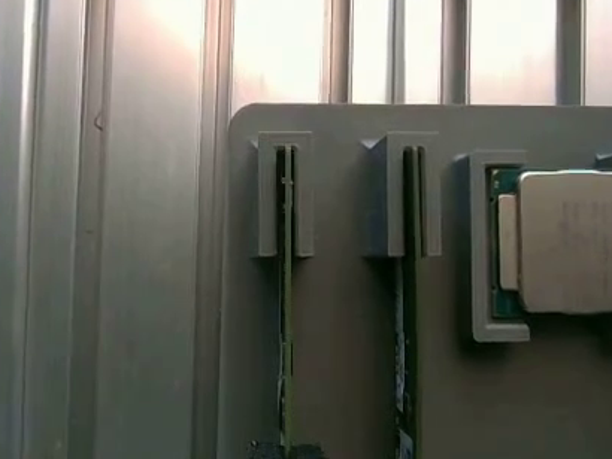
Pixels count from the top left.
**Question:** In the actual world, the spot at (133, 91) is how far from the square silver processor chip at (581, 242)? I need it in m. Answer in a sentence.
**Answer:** They're about 0.148 meters apart.

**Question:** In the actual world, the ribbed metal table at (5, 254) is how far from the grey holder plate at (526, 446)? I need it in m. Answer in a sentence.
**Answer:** They're about 0.179 meters apart.

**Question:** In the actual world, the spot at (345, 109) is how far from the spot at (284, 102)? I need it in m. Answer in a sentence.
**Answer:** They're about 0.020 meters apart.

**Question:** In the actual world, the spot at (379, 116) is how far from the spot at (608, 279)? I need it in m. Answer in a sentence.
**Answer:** They're about 0.085 meters apart.

